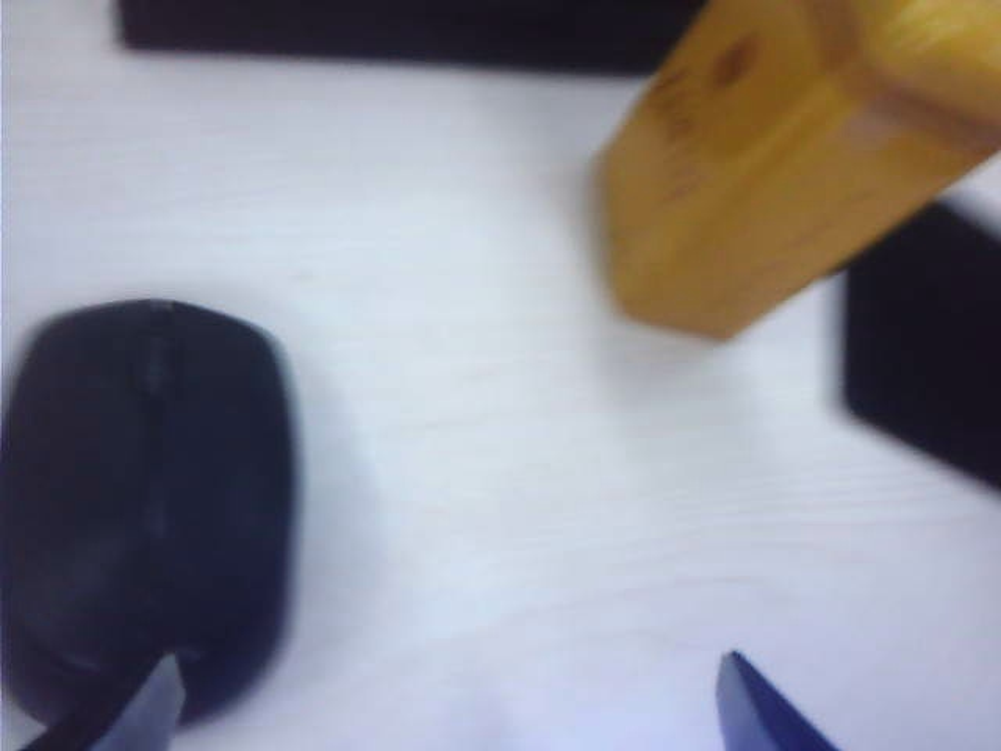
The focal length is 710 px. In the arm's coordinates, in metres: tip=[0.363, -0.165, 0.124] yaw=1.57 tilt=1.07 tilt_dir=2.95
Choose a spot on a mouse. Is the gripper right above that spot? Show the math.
Mouse: at (147, 462)
Going straight down, the gripper lands at: (340, 719)
Gap right in the image ≈ -0.051 m
Gap up in the image ≈ 0.043 m
Image right, in the arm's axes = (cos(yaw), sin(yaw)) = (cos(1.57), sin(1.57)) = (0.001, 1.000)
Image up, in the arm's axes = (-sin(yaw), cos(yaw)) = (-1.000, 0.001)
Move = gap right * image right + gap up * image up = -0.051 * (0.001, 1.000) + 0.043 * (-1.000, 0.001) = (-0.043, -0.051) m
Goal = tip + move = (0.363, -0.165) + (-0.043, -0.051) = (0.320, -0.216) m
Distance to move = sqrt((-0.043)^2 + (-0.051)^2) = 0.067 m
Lined up (within 0.02 m)? 0.067 >= 0.02, so no
